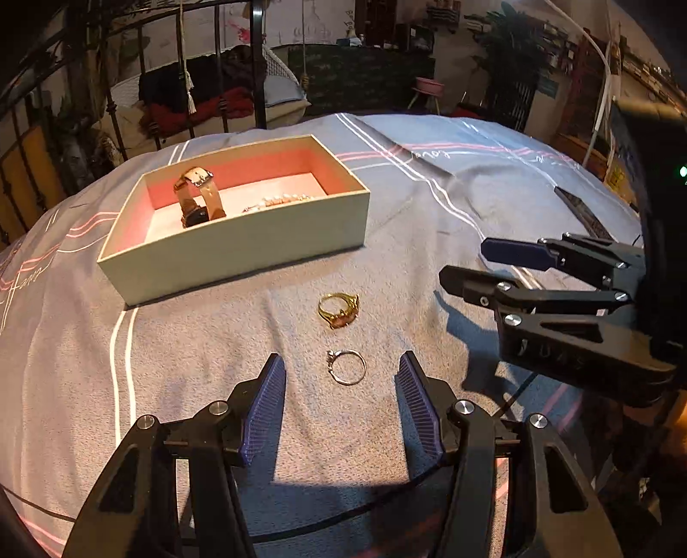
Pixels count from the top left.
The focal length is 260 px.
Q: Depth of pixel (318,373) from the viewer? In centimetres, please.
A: about 13.0 cm
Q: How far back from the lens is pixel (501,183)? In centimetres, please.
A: about 28.5 cm
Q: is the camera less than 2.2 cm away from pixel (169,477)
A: no
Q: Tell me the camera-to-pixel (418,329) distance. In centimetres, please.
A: about 14.8 cm
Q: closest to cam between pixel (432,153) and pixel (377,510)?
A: pixel (377,510)
